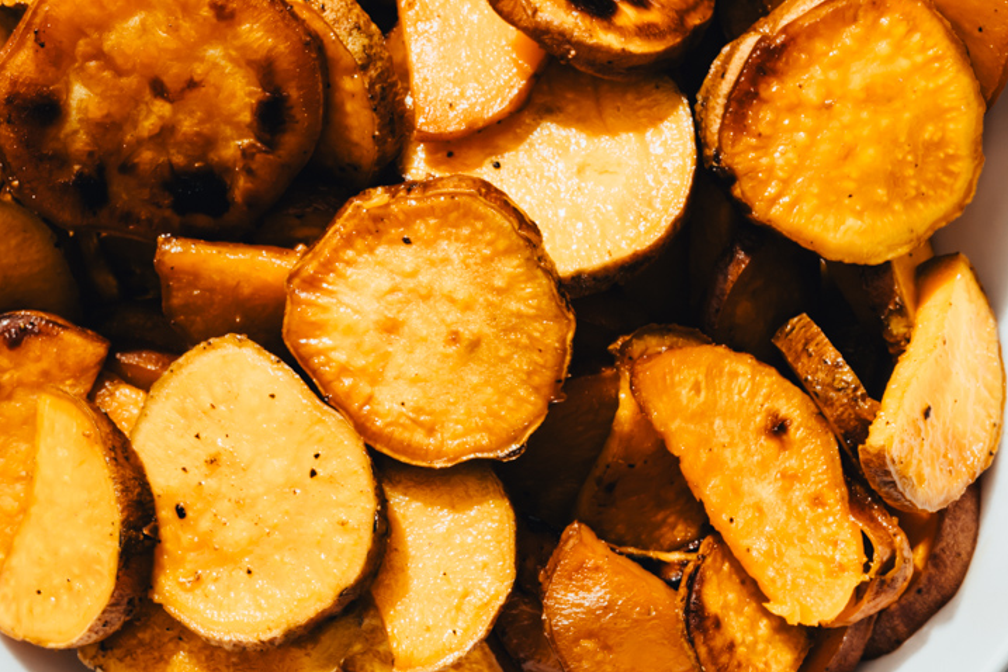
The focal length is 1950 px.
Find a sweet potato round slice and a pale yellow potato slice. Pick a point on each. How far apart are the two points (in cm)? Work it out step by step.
Sweet potato round slice: pixel (155, 96), depth ≈ 32.3 cm
Pale yellow potato slice: pixel (584, 168), depth ≈ 32.9 cm
Gap across the image ≈ 7.3 cm
Depth gap = 32.9 − 32.3 = 0.6 cm
Straight-line distance = √(gap across the image² + depth gap²) = √(7.3² + 0.6²) = 7.3 cm
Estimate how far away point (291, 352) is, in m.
0.325
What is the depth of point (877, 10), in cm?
31.6
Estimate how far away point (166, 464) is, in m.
0.324
